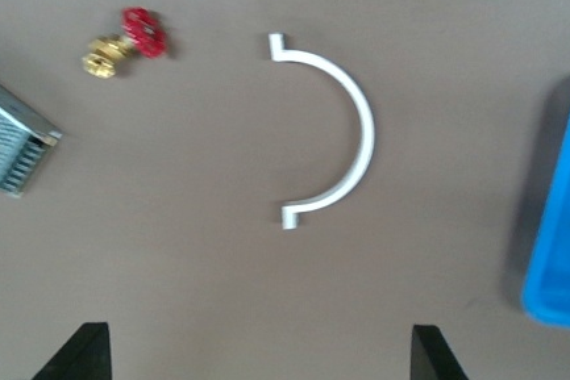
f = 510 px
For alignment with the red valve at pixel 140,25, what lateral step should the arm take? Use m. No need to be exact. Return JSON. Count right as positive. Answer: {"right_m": -0.13}
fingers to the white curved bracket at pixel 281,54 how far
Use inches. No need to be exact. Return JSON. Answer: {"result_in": 14}
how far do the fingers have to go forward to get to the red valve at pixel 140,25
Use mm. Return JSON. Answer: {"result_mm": 317}
